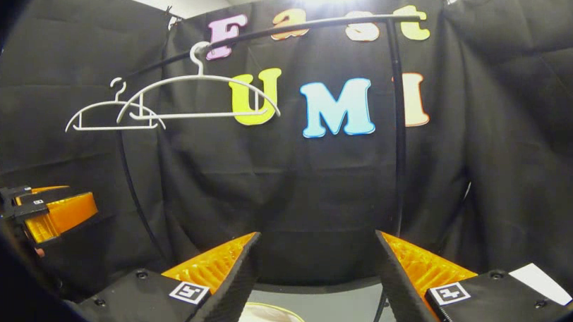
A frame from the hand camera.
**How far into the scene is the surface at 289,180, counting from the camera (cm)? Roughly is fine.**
About 114 cm.

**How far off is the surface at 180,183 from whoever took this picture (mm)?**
About 1203 mm.

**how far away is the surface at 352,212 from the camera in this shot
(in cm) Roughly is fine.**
About 111 cm.

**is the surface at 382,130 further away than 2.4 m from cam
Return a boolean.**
False

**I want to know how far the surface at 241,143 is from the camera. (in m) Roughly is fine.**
About 1.14 m.

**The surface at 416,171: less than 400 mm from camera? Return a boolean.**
False

